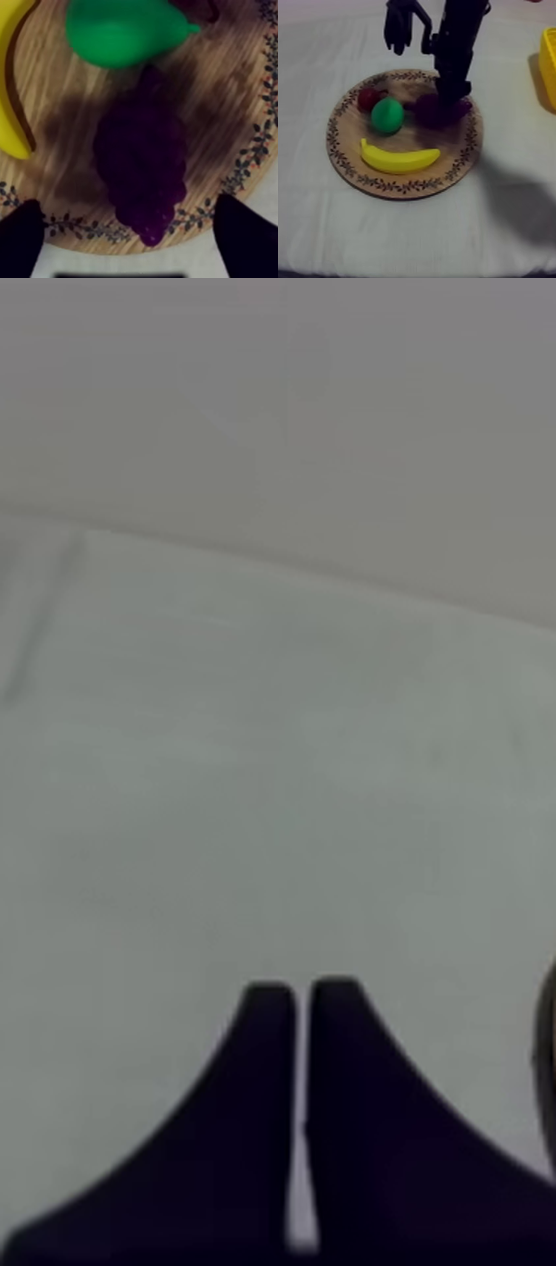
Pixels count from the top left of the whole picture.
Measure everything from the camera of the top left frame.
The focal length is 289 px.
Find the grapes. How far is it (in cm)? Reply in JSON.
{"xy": [141, 159], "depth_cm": 18.0}
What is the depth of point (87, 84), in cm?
21.1
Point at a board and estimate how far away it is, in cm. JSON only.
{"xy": [231, 89], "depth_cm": 21.5}
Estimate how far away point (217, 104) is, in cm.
21.8
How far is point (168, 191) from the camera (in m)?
0.19
